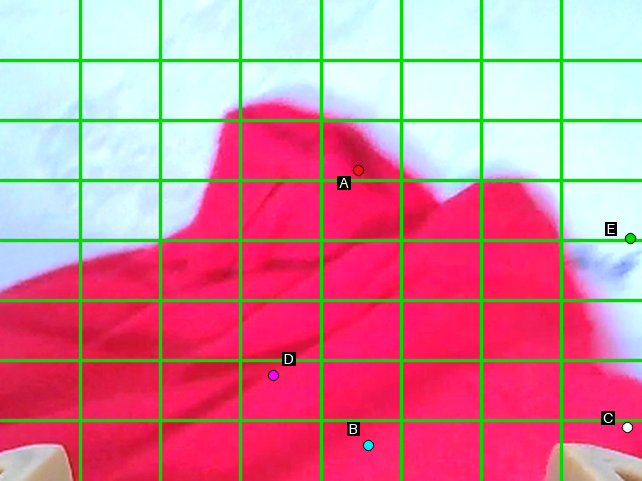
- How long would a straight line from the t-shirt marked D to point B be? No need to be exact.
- Roughly 59mm
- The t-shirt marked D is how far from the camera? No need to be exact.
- Roughly 328mm
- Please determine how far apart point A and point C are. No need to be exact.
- Roughly 168mm
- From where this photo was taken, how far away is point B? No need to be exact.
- Roughly 297mm
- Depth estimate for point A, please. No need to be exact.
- Roughly 344mm
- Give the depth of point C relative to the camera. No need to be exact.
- Roughly 285mm
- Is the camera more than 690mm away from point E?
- No
